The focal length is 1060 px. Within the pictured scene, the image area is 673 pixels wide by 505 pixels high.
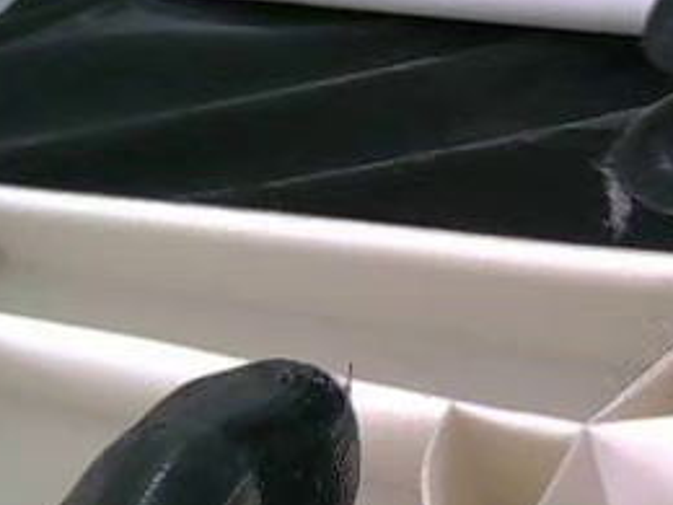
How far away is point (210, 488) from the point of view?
7.5cm

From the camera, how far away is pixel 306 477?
86mm

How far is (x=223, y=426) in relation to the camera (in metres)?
0.081

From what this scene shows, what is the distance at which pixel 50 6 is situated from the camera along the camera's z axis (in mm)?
791

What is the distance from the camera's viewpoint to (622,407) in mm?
212
